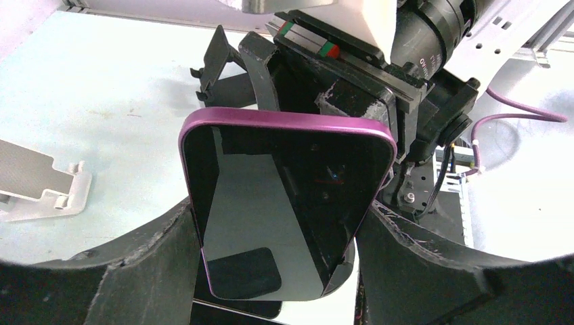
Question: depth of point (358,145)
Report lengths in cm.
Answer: Approx. 9.6 centimetres

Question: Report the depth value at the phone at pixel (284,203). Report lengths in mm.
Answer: Approx. 113 millimetres

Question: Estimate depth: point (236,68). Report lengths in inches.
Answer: Approx. 21.3 inches

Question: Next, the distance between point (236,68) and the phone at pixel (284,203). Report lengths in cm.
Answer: Approx. 48.0 centimetres

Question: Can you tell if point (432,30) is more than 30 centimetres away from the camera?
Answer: No

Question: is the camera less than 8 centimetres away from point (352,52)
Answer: No

